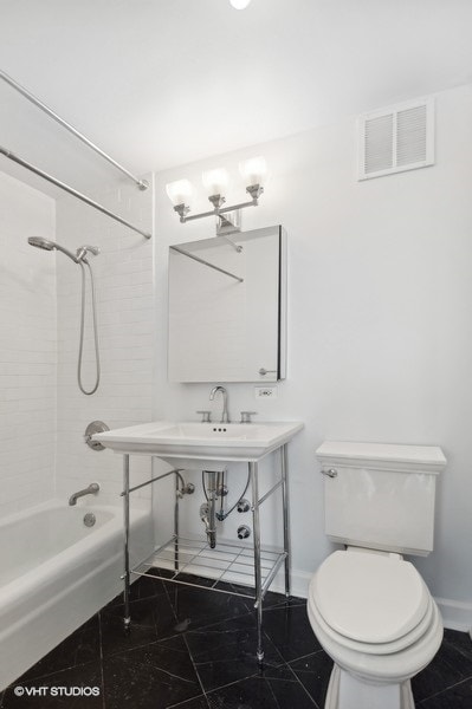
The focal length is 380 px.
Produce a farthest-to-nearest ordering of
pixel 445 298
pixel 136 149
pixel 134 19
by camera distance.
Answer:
pixel 136 149
pixel 445 298
pixel 134 19

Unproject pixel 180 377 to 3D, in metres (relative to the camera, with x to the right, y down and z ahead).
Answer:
(-0.31, 0.13, 2.15)

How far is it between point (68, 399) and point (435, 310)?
7.29 ft

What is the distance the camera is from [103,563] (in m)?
1.83

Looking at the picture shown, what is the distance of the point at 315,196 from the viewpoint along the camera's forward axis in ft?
6.35

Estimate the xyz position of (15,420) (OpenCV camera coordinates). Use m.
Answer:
(-1.33, 0.40, 2.30)

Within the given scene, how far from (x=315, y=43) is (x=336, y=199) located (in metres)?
0.63

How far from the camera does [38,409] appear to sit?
2.44m

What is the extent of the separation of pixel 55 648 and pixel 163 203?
226 cm

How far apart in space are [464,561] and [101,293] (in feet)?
7.80

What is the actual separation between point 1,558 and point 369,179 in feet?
8.87

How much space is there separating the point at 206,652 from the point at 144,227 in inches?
85.6

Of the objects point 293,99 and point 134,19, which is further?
point 293,99

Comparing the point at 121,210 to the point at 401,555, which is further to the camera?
the point at 121,210

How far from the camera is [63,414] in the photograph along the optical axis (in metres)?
2.53

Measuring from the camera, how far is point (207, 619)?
172cm

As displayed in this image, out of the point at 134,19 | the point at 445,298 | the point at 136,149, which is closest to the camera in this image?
the point at 134,19

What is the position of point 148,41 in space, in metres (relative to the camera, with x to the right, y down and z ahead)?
(-0.33, -1.18, 1.43)

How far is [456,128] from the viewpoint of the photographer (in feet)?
5.55

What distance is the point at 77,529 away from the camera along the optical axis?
2.29m

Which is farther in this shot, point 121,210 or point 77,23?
point 121,210

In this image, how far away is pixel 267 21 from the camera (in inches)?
53.6

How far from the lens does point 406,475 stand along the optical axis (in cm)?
151
